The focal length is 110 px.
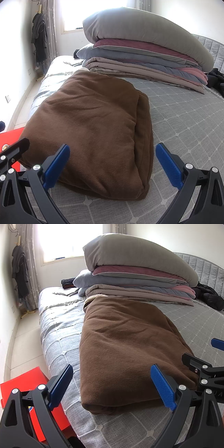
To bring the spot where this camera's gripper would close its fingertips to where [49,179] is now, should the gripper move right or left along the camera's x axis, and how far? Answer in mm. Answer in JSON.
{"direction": "left", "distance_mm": 53}

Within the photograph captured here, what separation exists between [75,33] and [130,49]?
1927mm

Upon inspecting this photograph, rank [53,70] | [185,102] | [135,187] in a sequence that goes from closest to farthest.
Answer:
[135,187] < [185,102] < [53,70]

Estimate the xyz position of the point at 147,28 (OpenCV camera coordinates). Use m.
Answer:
(0.191, -0.463, 0.425)

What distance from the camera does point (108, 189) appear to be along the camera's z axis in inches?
4.73

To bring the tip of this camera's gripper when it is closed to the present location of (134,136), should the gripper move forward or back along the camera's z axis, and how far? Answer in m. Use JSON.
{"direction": "forward", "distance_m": 0.080}

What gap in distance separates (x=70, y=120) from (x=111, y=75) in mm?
483

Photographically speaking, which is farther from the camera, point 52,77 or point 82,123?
point 52,77

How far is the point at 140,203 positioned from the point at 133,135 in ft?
0.487

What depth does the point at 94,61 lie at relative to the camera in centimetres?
62.0

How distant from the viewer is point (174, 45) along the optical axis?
0.463m

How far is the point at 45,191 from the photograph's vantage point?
1.74 inches

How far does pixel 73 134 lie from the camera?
18.5 centimetres

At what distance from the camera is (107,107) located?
0.263 meters

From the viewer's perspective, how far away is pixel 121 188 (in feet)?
0.397

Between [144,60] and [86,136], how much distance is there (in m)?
0.596

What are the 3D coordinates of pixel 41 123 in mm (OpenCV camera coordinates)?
(-141, 22, 179)

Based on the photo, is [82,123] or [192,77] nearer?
[82,123]

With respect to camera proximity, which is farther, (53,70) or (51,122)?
(53,70)

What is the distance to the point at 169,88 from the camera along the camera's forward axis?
1.809 ft

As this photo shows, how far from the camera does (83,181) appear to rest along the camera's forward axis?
12.5 centimetres

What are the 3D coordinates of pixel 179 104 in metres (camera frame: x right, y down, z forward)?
(0.324, -0.040, 0.435)

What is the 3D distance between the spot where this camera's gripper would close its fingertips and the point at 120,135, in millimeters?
65

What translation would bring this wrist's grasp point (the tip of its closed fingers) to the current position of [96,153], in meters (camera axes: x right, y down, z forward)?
(-0.029, 0.026, 0.033)

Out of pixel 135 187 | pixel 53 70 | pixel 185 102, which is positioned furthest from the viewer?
pixel 53 70

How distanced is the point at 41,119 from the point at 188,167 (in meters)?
0.249

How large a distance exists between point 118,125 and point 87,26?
598mm
